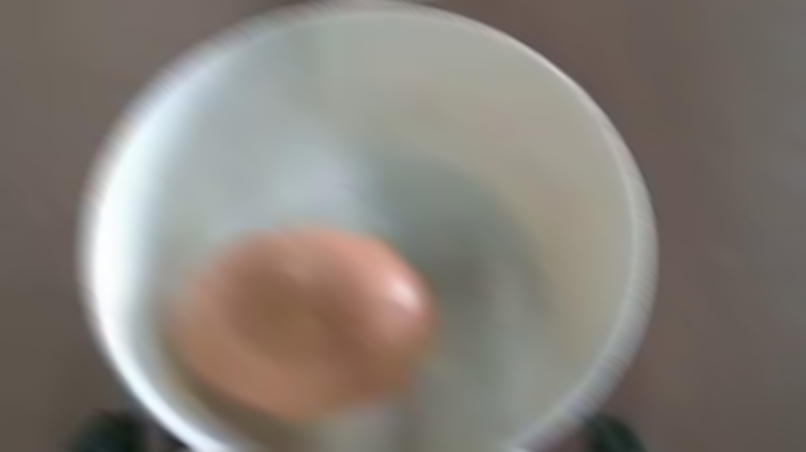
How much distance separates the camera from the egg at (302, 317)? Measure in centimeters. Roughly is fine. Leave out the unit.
16

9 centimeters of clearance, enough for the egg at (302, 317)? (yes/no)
yes

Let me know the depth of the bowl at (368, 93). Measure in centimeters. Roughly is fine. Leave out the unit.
19

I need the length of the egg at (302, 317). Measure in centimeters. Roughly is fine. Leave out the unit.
6

